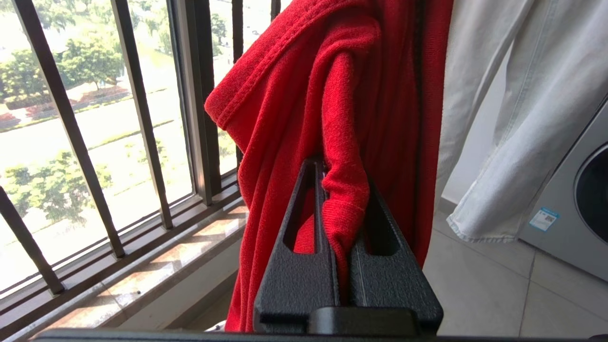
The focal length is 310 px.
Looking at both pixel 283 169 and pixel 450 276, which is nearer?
pixel 283 169

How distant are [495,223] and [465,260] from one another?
2.113ft

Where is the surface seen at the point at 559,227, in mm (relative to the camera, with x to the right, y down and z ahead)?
(1032, 217, 1224)

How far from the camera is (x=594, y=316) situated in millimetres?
1057

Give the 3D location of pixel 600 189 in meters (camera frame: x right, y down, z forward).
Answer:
(1.074, 0.057, 1.098)

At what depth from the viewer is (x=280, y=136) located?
5.86 inches

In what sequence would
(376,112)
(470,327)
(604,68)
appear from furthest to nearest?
(470,327) > (604,68) > (376,112)

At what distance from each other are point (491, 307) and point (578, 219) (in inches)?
19.93

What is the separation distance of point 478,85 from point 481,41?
8.5 cm

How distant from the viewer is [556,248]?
1263 millimetres

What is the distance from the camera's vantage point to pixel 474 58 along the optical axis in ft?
2.052

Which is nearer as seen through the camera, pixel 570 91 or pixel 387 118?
pixel 387 118

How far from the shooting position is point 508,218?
675mm

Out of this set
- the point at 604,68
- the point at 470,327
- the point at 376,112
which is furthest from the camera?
the point at 470,327

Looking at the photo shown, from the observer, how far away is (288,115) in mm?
148

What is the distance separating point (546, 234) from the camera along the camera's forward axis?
49.76 inches

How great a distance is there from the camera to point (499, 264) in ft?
4.004

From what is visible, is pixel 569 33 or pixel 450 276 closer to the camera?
pixel 569 33

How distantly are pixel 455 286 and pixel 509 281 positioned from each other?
220 mm

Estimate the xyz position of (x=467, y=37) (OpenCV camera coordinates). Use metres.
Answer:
(0.334, -0.278, 0.622)

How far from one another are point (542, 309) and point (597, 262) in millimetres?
361

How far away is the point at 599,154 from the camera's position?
1046 millimetres

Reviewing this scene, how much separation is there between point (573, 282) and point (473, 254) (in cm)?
35.3
